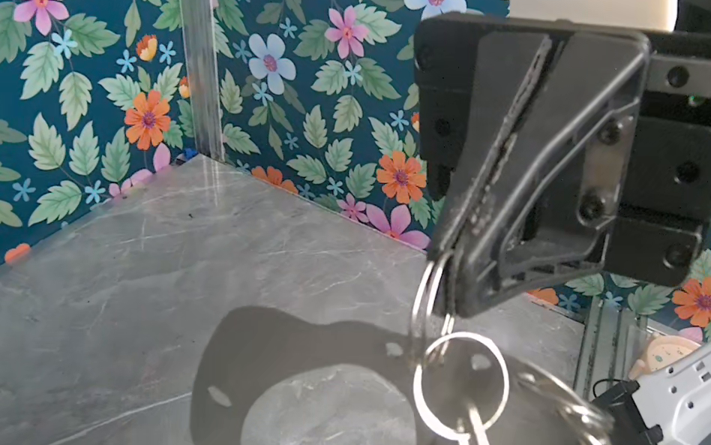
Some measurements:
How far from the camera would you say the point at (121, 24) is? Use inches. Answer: 30.5 inches
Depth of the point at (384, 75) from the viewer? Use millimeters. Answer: 763 millimeters
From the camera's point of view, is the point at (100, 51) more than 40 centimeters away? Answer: Yes
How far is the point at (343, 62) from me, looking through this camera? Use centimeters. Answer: 78.7 centimeters
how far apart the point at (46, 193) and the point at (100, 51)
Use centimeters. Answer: 19.2 centimeters
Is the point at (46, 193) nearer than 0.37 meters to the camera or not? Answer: No
